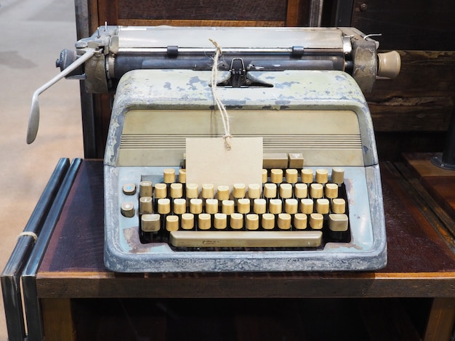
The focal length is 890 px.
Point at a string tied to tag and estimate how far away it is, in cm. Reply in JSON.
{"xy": [217, 98], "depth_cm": 108.6}
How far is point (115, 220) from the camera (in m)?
1.06
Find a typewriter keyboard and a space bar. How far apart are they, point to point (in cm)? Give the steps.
Typewriter keyboard: at (240, 211), depth ≈ 107.7 cm
Space bar: at (246, 239), depth ≈ 106.0 cm
Difference across the image ≈ 3.3 cm
Depth difference = 107.7 - 106.0 = 1.7 cm
Distance = √(difference across the image² + depth difference²) = √(3.3² + 1.7²) = 3.7 cm
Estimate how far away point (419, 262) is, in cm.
111.7
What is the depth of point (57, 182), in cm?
130.4
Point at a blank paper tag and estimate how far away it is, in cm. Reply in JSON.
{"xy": [224, 161], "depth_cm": 109.0}
